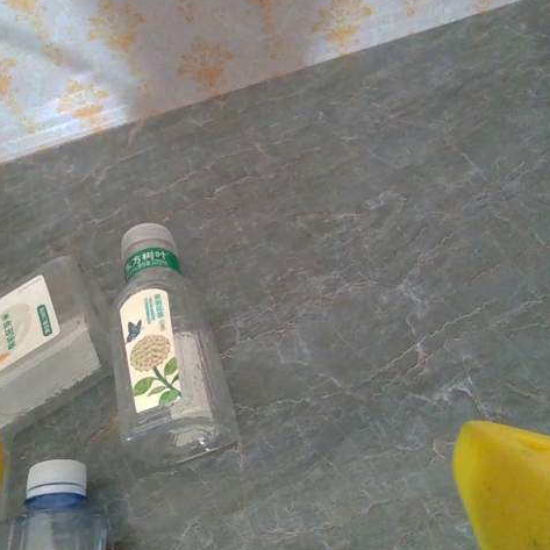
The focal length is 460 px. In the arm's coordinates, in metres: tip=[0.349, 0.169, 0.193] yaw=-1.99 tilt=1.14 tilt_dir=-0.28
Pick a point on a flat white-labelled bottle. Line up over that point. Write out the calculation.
Flat white-labelled bottle: pixel (12, 345)
Spot straight below the gripper: (332, 547)
Gap right in the picture ≈ -0.185 m
Gap up in the picture ≈ 0.115 m
Picture right, in the arm's axes = (cos(yaw), sin(yaw)) = (cos(-1.99), sin(-1.99)) = (-0.407, -0.913)
Picture up, in the arm's axes = (-sin(yaw), cos(yaw)) = (0.913, -0.407)
Move = gap right × picture right + gap up × picture up = -0.185 × (-0.407, -0.913) + 0.115 × (0.913, -0.407) = (0.180, 0.122) m
Goal = tip + move = (0.349, 0.169) + (0.180, 0.122) = (0.529, 0.291) m
Length of the move = √(0.180² + 0.122²) = 0.217 m
Lined up before the move (within 0.02 m)? 0.217 ≥ 0.02, so no
